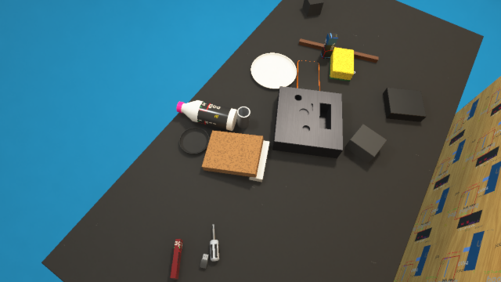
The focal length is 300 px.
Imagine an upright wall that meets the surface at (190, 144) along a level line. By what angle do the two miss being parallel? roughly 90°
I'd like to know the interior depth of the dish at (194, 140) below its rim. roughly 10 mm
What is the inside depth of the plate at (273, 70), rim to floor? roughly 8 mm
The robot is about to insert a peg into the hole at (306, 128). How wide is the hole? roughly 21 mm
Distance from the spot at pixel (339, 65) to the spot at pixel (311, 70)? roughly 86 mm
